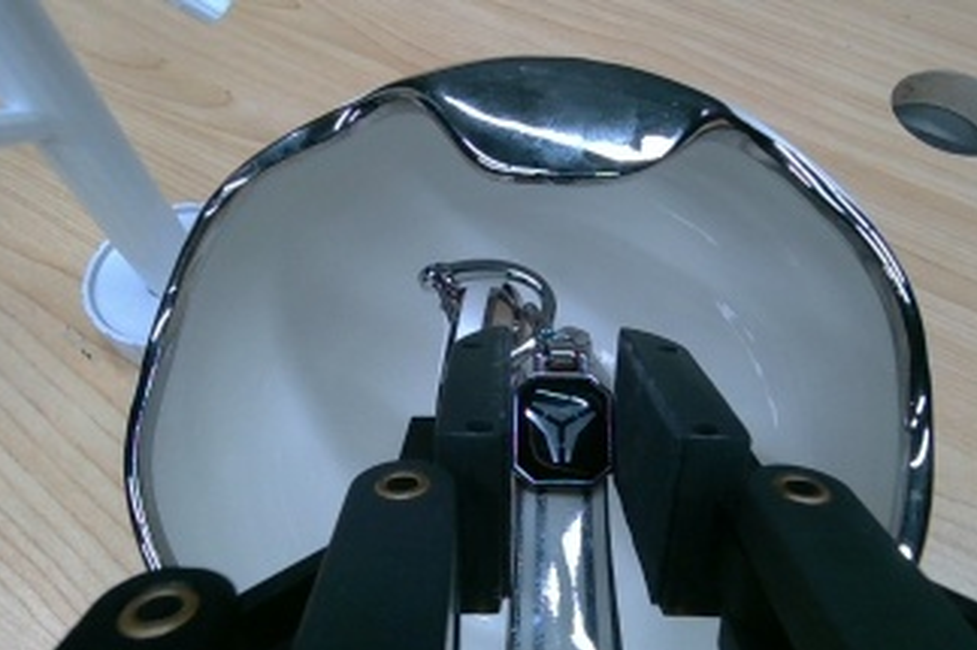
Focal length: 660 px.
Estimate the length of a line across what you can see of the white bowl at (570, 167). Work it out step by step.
Physical span ≈ 12.6 cm
Opposite edges: (154, 333), (912, 295)
Apparent span = sqrt((912 - 154)^2 + (333 - 295)^2) = 759 px
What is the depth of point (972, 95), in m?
0.278
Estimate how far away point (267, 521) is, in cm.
13.5
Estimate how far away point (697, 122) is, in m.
0.101
